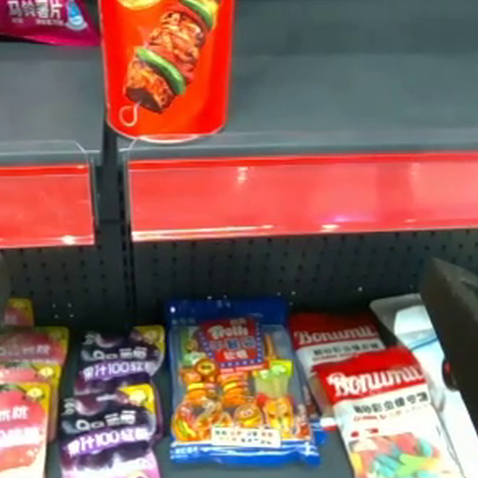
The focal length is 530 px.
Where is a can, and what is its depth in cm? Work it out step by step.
Location: (167, 31)
Endpoints: (105, 69), (229, 69)
Apparent size = 229 - 105 = 124 px
Real size ≈ 6.0 cm
Depth = focal length * real size / apparent size = 530 * 6.0 / 124 = 25.6 cm
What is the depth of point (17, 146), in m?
0.26
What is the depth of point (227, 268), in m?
0.70
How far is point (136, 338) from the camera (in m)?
0.69
